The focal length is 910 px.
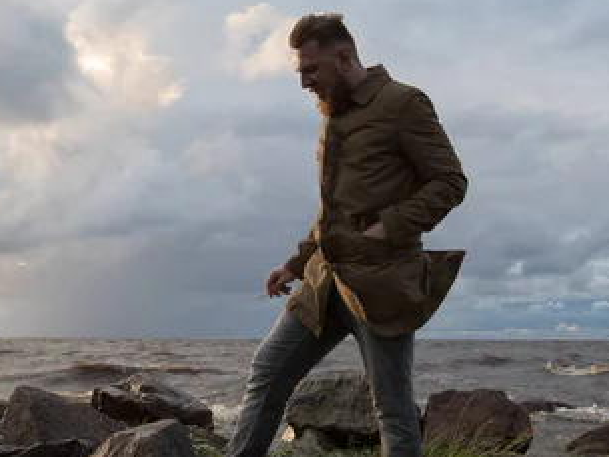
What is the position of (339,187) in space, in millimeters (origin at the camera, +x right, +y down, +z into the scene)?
(162, -190, 4214)

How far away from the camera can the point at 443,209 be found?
397cm

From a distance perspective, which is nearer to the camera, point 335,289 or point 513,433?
point 335,289

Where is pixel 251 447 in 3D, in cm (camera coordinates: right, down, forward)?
(-26, 109, 447)

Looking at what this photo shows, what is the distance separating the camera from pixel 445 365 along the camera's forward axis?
33.9 metres

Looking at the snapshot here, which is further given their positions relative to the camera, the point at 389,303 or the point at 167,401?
the point at 167,401

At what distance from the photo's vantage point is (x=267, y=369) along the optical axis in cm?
445

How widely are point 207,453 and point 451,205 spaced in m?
3.86

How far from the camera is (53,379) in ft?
75.4

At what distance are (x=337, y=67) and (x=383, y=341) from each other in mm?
1269

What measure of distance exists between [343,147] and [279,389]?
123 centimetres

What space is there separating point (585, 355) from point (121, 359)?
26.8 m

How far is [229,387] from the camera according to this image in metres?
22.1

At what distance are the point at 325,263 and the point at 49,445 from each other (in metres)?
2.69

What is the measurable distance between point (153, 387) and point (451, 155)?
647 cm

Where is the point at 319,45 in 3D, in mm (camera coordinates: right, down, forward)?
(68, -837, 4167)

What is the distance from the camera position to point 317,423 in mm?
10226

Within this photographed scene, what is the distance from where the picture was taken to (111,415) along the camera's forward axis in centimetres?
886

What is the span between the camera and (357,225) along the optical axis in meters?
4.18

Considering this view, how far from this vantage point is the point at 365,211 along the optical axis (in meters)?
4.13

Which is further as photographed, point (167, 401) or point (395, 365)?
point (167, 401)
